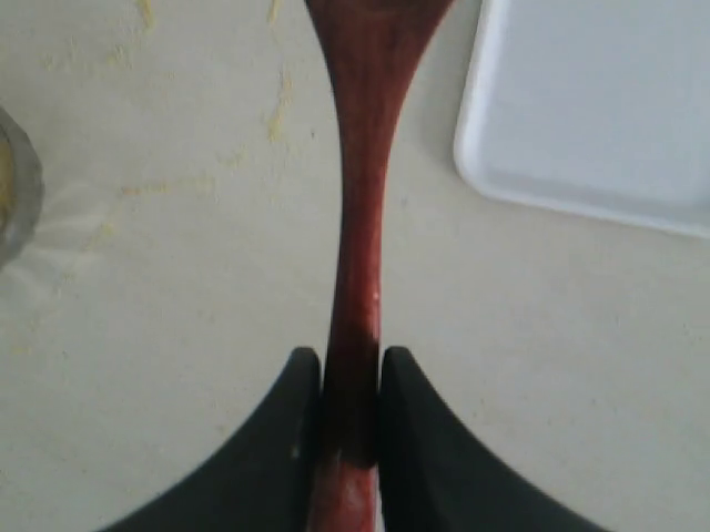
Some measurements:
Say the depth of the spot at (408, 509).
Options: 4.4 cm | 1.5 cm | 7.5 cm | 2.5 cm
7.5 cm
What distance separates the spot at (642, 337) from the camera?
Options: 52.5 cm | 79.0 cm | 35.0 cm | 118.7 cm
35.0 cm
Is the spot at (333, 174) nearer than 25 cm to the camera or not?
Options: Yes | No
No
